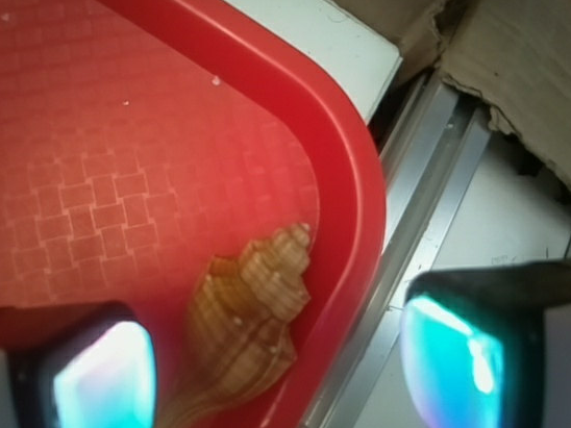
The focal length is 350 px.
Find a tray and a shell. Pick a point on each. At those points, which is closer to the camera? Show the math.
Tray: pixel (149, 132), depth ~ 11.0 cm
Shell: pixel (251, 294), depth ~ 8.5 cm
Compare the depths: 8.5 < 11.0
Closer to the camera: shell
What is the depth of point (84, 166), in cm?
10.5
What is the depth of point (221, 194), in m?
0.113
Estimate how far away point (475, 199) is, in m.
0.155
